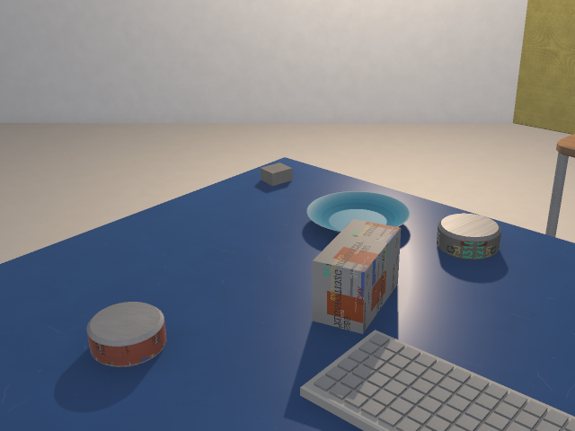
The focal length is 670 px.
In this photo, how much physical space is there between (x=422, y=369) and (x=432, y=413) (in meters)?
0.063

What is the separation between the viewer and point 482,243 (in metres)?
0.908

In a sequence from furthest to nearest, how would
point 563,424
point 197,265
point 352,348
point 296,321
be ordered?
point 197,265 → point 296,321 → point 352,348 → point 563,424

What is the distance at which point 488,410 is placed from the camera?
0.623m

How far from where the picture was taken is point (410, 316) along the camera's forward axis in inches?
31.42

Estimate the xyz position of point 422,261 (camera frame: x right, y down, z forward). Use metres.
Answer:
(0.184, 0.063, 0.920)

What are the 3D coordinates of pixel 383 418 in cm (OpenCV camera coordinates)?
(8.7, 18.6, 61.5)

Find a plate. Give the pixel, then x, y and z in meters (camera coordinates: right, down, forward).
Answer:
(358, 207), at (0.113, -0.012, 1.076)

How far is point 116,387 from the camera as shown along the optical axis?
0.686 meters

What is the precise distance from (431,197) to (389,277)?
1931 millimetres

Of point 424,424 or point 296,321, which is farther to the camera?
point 296,321

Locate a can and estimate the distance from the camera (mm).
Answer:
[127,334], 711 mm

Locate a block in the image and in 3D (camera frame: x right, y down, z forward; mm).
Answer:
(276, 174), at (-20, -72, 1179)

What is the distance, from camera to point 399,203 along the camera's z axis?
3.458 feet

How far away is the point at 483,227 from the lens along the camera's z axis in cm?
93.4

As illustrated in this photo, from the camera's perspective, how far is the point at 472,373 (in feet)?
2.225

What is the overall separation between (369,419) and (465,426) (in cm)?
8.5

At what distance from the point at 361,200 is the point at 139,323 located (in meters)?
0.475

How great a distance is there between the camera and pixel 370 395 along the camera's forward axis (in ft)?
2.114

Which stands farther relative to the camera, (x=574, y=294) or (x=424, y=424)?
(x=574, y=294)
